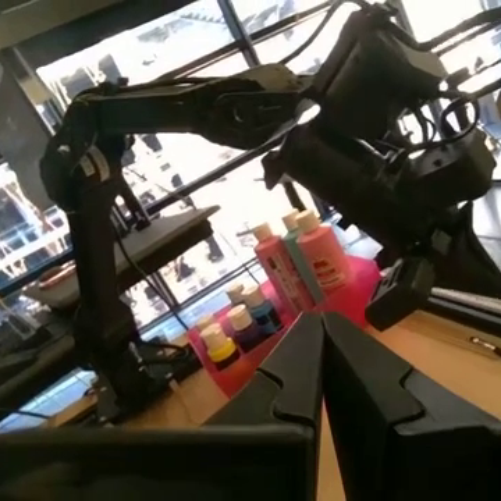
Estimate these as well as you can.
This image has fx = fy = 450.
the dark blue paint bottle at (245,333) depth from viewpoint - 56 cm
